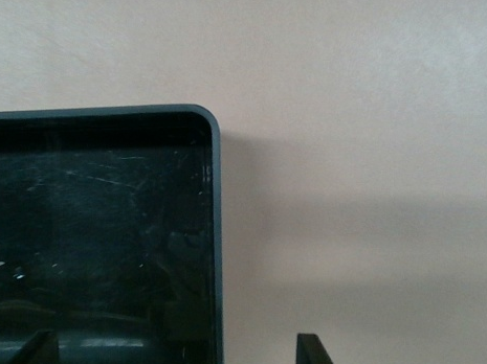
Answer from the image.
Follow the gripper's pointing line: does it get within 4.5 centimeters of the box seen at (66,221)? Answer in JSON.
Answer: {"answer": false}
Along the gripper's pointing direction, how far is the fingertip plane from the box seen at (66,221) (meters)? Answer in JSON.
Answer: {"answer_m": 0.15}
